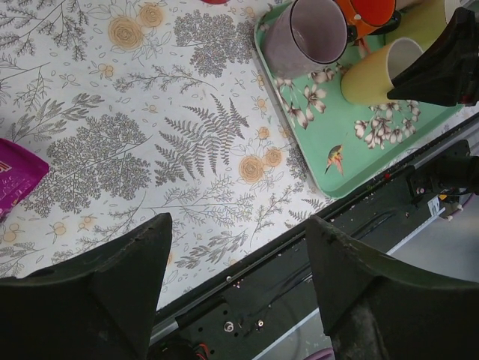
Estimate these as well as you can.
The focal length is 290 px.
(1) To grab the pale yellow-green ceramic mug @ (x=367, y=84), should the operator jog the gripper to the right or left, as seen in the camera image?
Solution: right
(2) From the wrist camera's view, if the gripper slides right, is it moving away from or toward the pale yellow-green ceramic mug @ (x=367, y=84)?
Solution: toward
(3) Moving your eyes downward from the top of the picture, which do you hit first: the pale yellow-green ceramic mug @ (x=367, y=84) or the black handle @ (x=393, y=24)?
Solution: the black handle
(4) If you scatter-plot the objects' pixel coordinates on matplotlib's default y-up axes without inverting them, which of the pale yellow-green ceramic mug @ (x=367, y=84) or the orange mug @ (x=373, y=16) is plotted lower?
Solution: the orange mug
